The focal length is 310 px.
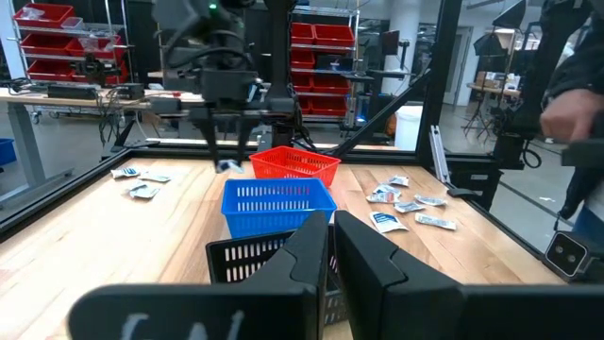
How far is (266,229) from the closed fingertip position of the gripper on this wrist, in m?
0.307

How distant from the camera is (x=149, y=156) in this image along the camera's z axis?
0.775 m

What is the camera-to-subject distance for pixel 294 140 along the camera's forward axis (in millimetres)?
769

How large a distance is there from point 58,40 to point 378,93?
2991 millimetres

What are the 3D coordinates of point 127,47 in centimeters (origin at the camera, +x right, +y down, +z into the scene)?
(-172.7, -122.2, 295.7)

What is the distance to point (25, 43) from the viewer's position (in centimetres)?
268.5

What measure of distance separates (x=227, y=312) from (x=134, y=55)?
358.4 cm

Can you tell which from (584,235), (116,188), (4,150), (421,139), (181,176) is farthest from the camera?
(4,150)

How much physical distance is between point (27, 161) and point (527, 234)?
102.31 inches

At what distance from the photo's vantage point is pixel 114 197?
547mm

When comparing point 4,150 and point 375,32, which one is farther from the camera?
point 375,32

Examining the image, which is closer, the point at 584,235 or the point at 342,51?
the point at 584,235

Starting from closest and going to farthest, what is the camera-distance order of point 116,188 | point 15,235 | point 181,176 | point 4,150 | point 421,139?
point 15,235
point 116,188
point 181,176
point 421,139
point 4,150

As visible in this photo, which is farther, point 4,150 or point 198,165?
point 4,150

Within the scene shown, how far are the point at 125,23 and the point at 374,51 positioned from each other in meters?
2.439

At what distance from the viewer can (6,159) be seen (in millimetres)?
2164

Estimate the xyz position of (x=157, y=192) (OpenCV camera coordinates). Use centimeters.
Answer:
(-28.0, 3.7, 57.7)

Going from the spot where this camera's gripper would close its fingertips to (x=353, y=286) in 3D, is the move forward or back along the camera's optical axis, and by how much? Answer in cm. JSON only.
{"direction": "back", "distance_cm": 2.8}

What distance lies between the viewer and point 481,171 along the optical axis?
0.716 meters

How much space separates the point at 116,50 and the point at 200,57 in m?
3.249

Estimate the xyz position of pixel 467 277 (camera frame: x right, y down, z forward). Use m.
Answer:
(0.204, 0.131, 0.380)

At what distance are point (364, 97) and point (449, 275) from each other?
8.878 feet

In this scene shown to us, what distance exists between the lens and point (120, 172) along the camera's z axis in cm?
64.8

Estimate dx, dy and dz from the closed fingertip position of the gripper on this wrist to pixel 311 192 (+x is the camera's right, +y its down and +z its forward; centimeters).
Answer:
(0.2, 1.2, 38.7)

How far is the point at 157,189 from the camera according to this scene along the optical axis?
0.586 metres

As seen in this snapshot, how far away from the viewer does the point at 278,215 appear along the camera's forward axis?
402mm

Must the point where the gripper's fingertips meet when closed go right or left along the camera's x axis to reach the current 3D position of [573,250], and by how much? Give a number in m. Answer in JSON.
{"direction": "right", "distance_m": 0.319}
